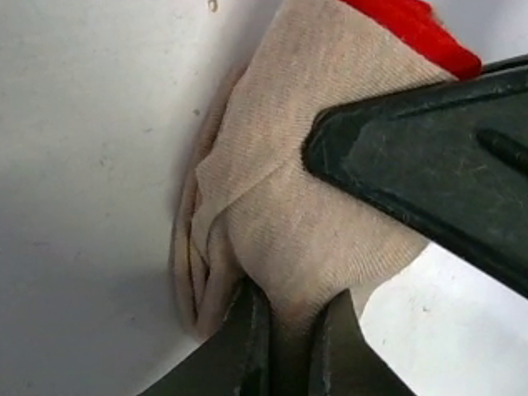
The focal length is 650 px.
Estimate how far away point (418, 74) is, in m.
0.131
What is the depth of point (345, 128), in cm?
12.9
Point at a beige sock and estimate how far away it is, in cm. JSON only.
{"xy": [259, 218], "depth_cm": 13.2}
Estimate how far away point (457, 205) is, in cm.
13.4
